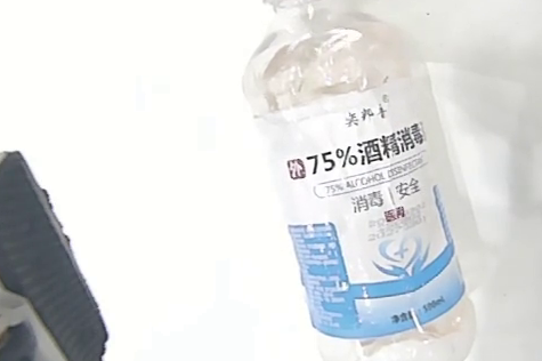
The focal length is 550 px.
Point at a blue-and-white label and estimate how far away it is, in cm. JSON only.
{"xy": [362, 173], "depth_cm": 18.9}
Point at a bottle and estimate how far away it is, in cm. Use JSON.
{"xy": [341, 102], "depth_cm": 18.5}
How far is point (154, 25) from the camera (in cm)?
26.2
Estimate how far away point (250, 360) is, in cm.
29.1
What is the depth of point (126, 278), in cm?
29.6
